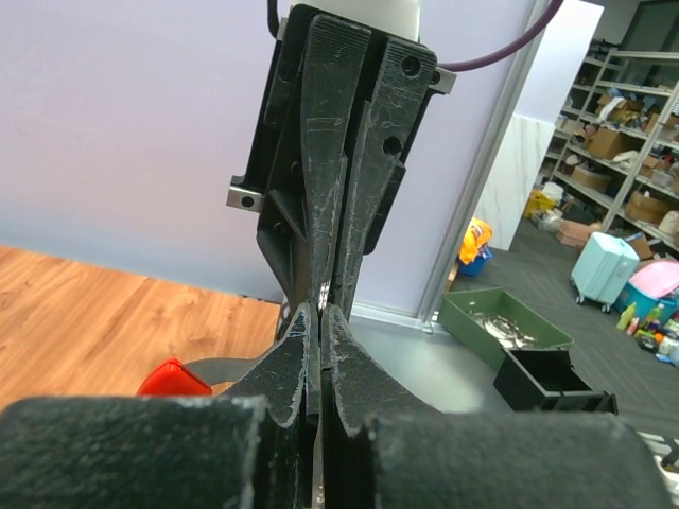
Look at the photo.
Depth to the surface at 671,417, please.
[1] 355.7 inches
[2] 148.6 inches
[3] 229.9 inches
[4] 96.1 inches

4

I need to know which is nearer the camera, the surface at 411,299 or the surface at 536,144.
[1] the surface at 536,144
[2] the surface at 411,299

2

The surface at 570,71 nearer to the lens than the surface at 100,80?
[1] No
[2] Yes

1

Tell me the distance from the viewpoint to the surface at 169,165.
[1] 68.0 inches
[2] 33.2 inches
[3] 97.2 inches
[4] 47.5 inches

2

What depth would a depth sensor at the camera report for the surface at 484,402?
[1] 14.3 inches
[2] 30.7 inches

2

In the actual world, the surface at 100,80 is how far from the surface at 484,402?
[1] 134.7 inches
[2] 17.0 inches
[3] 67.6 inches
[4] 33.9 inches

4

